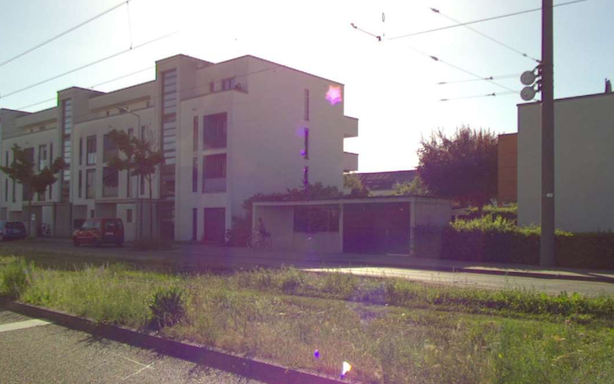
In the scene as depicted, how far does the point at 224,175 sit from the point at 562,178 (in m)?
22.9

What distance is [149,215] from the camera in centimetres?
3914

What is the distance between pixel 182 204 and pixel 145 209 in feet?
9.14

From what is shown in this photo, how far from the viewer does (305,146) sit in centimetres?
4347

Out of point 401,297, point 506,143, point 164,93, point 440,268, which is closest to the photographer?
point 401,297

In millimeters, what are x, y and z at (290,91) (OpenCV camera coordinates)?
(-1176, -7090, 42227)

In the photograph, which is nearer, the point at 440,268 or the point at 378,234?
the point at 440,268

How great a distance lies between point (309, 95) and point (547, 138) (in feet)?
82.6

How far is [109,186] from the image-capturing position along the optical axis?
48.6m

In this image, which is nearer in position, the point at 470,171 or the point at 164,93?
the point at 470,171

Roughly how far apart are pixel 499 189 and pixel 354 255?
744cm

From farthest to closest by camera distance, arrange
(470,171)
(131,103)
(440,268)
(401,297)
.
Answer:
1. (131,103)
2. (470,171)
3. (440,268)
4. (401,297)

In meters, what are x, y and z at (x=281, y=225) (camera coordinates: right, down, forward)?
(-1.49, 1.91, 33.48)

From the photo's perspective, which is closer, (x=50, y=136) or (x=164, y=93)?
(x=164, y=93)

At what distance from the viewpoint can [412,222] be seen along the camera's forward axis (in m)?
24.7

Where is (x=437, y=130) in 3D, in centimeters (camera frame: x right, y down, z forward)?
(734, -339, 3277)

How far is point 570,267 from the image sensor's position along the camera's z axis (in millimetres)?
20466

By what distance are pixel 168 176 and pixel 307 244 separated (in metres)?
14.1

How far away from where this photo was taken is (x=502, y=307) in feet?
30.6

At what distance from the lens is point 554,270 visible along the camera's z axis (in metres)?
19.3

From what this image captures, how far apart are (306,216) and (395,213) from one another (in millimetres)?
10715

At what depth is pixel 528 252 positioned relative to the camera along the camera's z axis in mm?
21292

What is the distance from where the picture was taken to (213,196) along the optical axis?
3858cm
